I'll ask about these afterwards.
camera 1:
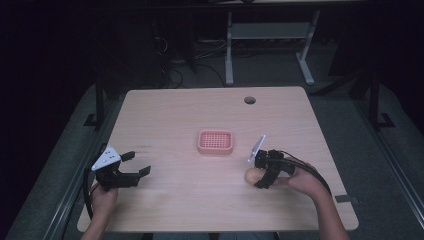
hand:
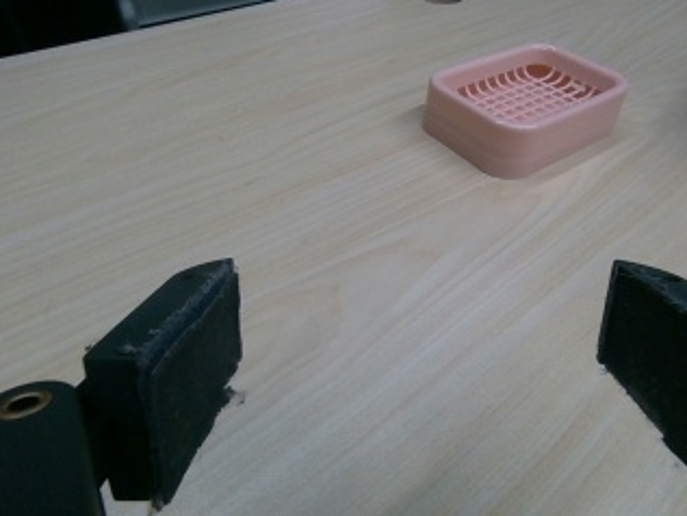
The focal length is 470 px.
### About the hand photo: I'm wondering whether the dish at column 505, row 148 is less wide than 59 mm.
no

